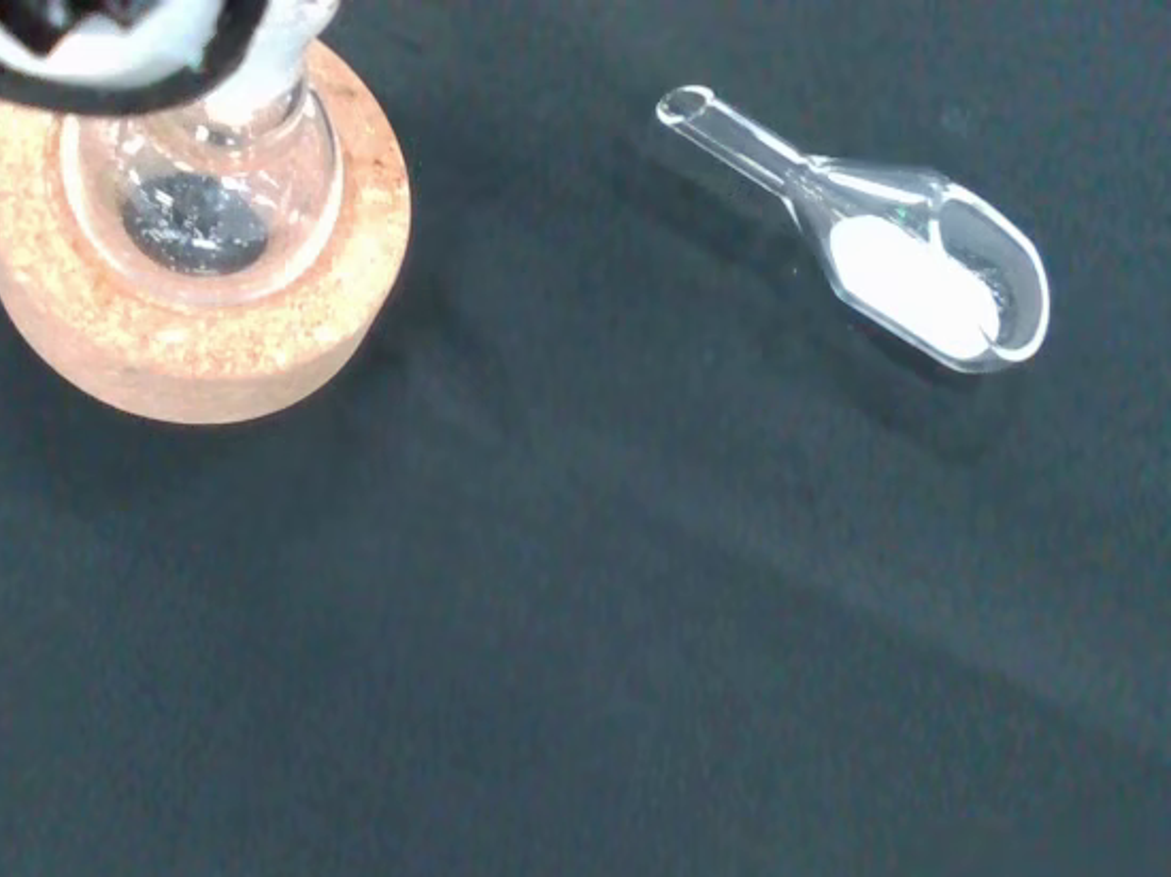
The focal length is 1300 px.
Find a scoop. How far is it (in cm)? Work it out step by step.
Location: (918, 254)
Edges: (666, 96), (1045, 333)
Size in pixels = sqrt((1045 - 666)**2 + (333 - 96)**2) = 447 px
Physical size ~ 10.8 cm
Depth = focal length * physical size / size in pixels = 1300 * 10.8 / 447 = 31.4 cm
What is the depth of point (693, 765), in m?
0.278
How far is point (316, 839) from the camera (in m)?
0.250
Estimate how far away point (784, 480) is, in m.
0.302
